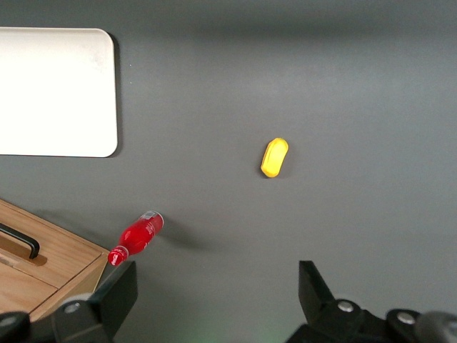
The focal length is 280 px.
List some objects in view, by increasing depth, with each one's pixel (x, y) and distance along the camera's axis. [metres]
1. red bottle: [137, 236], 0.507 m
2. wooden drawer box: [66, 264], 0.536 m
3. yellow object: [276, 150], 0.547 m
4. white tray: [58, 95], 0.587 m

